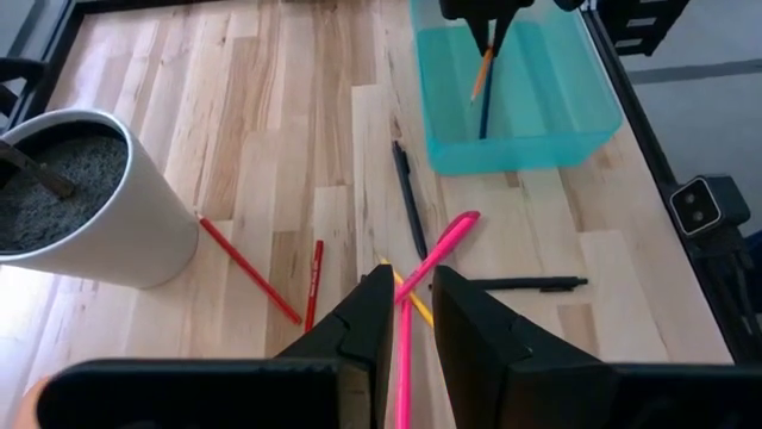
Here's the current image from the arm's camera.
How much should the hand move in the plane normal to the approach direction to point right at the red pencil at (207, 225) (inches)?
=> left: 7.8; down: 3.6
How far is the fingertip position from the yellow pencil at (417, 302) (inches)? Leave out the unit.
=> 10.1
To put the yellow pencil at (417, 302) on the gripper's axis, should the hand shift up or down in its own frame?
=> down
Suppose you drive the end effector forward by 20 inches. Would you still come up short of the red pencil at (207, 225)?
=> nope
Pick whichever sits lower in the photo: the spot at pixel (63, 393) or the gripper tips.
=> the spot at pixel (63, 393)
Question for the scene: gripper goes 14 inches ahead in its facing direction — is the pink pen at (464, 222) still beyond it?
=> nope
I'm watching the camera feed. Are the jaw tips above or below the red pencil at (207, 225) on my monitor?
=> below
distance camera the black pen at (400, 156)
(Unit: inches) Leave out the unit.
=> 16.9
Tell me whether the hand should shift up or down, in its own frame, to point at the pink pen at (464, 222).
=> down
